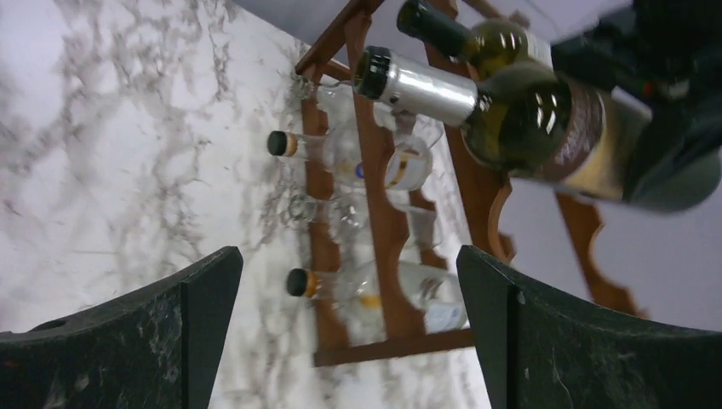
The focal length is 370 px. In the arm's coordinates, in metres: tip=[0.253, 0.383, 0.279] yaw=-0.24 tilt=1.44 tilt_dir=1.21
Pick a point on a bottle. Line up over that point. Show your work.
Bottle: pixel (540, 123)
Spot straight below the gripper: (166, 343)
Error right in the image ≈ 0.105 m
Error up in the image ≈ 0.096 m
Image right, in the arm's axes = (cos(yaw), sin(yaw)) = (cos(-0.24), sin(-0.24)) = (0.971, -0.238)
Image up, in the arm's axes = (-sin(yaw), cos(yaw)) = (0.238, 0.971)
Move = error right × image right + error up × image up = 0.105 × (0.971, -0.238) + 0.096 × (0.238, 0.971) = (0.125, 0.068) m
Target = tip + move = (0.253, 0.383) + (0.125, 0.068) = (0.378, 0.451) m
Distance to move = √(0.125² + 0.068²) = 0.142 m
Lined up before moving (within 0.02 m)? 0.142 ≥ 0.02, so no
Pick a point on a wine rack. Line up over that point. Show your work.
Wine rack: pixel (484, 187)
Spot straight below the gripper: (166, 343)
Error right in the image ≈ 0.140 m
Error up in the image ≈ 0.095 m
Image right, in the arm's axes = (cos(yaw), sin(yaw)) = (cos(-0.24), sin(-0.24)) = (0.971, -0.238)
Image up, in the arm's axes = (-sin(yaw), cos(yaw)) = (0.238, 0.971)
Move = error right × image right + error up × image up = 0.140 × (0.971, -0.238) + 0.095 × (0.238, 0.971) = (0.159, 0.059) m
Target = tip + move = (0.253, 0.383) + (0.159, 0.059) = (0.412, 0.442) m
Distance to move = √(0.159² + 0.059²) = 0.170 m
Lined up before moving (within 0.02 m)? 0.170 ≥ 0.02, so no
